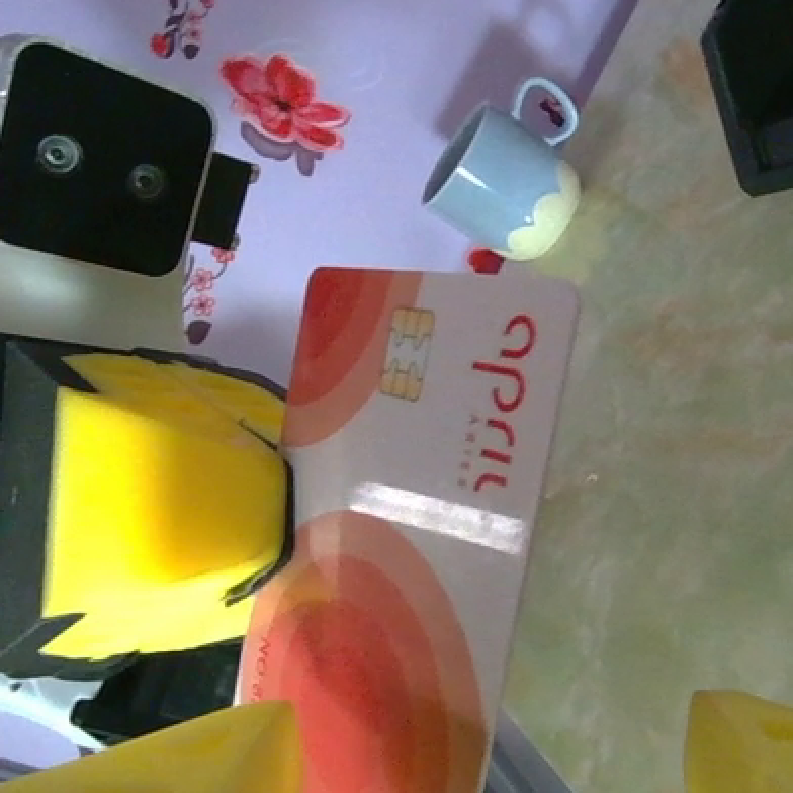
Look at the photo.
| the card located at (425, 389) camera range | 9.4 cm |
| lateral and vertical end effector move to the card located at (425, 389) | left: 0.8 cm, up: 3.7 cm |
